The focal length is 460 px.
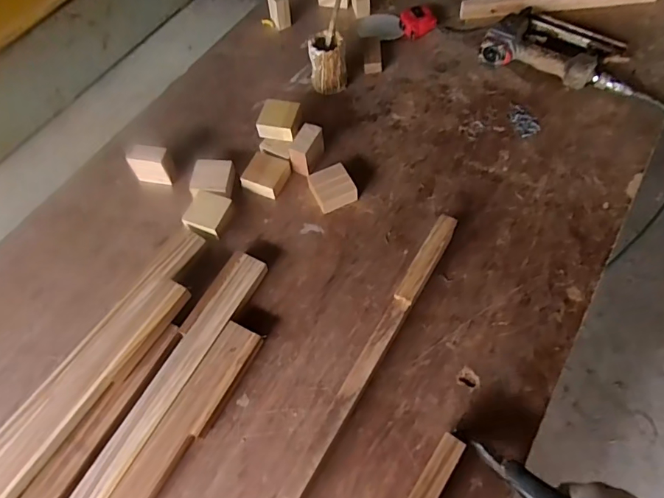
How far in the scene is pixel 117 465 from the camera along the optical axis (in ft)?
1.846

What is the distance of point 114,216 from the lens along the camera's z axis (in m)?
0.763

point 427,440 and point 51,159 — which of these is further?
point 51,159

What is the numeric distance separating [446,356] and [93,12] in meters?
1.941

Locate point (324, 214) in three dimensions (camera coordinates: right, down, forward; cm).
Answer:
(-1.2, -5.5, 73.8)

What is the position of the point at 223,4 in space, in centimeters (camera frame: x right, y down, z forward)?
(-50.7, -114.4, 216.2)

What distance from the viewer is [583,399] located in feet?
4.107

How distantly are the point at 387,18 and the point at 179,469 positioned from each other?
2.798 ft

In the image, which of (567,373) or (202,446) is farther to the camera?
(567,373)

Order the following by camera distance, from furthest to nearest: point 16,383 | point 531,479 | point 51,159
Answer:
point 51,159
point 16,383
point 531,479

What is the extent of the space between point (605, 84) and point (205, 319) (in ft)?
2.473

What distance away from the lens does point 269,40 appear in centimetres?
94.3

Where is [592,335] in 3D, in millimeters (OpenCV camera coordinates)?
(731, 243, 1298)

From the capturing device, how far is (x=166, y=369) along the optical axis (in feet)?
2.022

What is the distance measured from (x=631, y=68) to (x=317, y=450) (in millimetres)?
828

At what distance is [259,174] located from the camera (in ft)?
2.474

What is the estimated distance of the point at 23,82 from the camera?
1.784 m

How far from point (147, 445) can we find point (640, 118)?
89.3 centimetres

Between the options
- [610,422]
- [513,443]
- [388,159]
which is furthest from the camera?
[610,422]

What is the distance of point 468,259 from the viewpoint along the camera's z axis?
2.250 ft

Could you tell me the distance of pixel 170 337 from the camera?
0.634m

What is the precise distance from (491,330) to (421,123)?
383 millimetres
